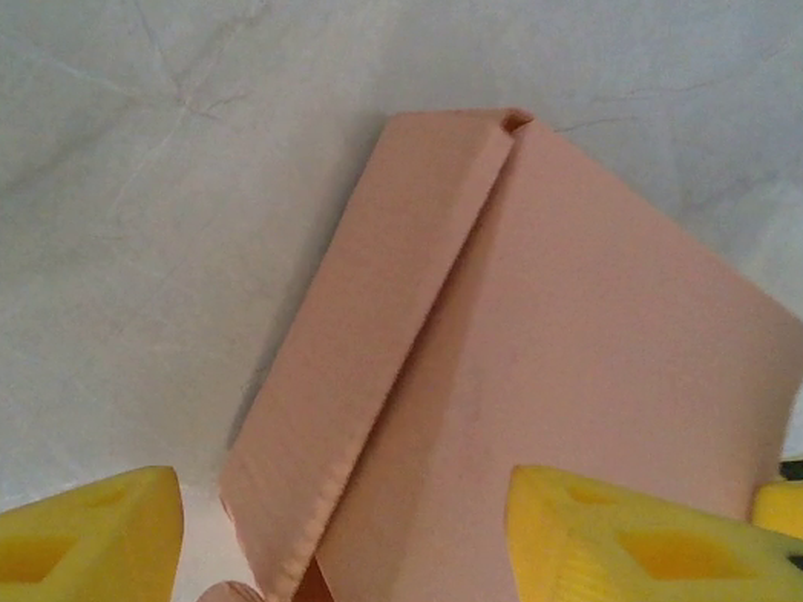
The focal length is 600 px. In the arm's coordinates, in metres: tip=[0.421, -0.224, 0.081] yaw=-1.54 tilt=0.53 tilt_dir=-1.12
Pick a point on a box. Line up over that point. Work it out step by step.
Box: at (578, 362)
Spot straight below the gripper: (225, 367)
Error right in the picture ≈ 0.053 m
Error up in the picture ≈ 0.011 m
Picture right, in the arm's axes = (cos(yaw), sin(yaw)) = (cos(-1.54), sin(-1.54)) = (0.031, -1.000)
Picture up, in the arm's axes = (-sin(yaw), cos(yaw)) = (1.000, 0.031)
Move = error right × picture right + error up × picture up = 0.053 × (0.031, -1.000) + 0.011 × (1.000, 0.031) = (0.013, -0.053) m
New position = tip + move = (0.421, -0.224) + (0.013, -0.053) = (0.434, -0.277) m
Length of the move = √(0.013² + (-0.053)²) = 0.055 m
Lined up before moving (within 0.02 m)? 0.055 ≥ 0.02, so no
